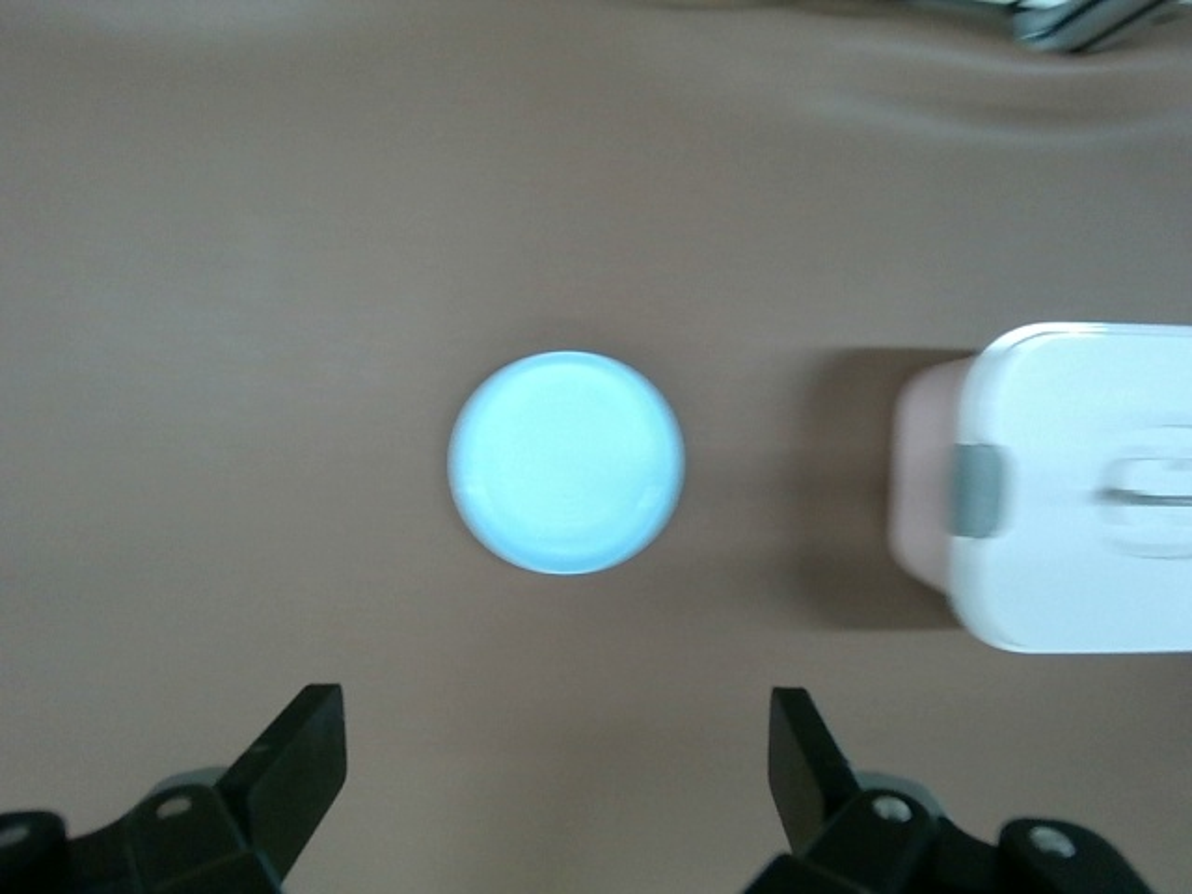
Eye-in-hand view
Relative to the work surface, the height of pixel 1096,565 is 154 millimetres.
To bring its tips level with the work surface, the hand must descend 458 millimetres.
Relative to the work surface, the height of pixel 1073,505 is 156 millimetres.
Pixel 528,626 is 0 millimetres above the work surface.
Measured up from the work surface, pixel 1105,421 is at 156 millimetres.
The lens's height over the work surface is 617 millimetres.
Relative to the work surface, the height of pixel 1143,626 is 150 millimetres.
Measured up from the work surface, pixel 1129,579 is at 153 millimetres.
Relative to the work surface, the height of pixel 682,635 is 0 millimetres.
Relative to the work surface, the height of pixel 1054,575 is 156 millimetres.
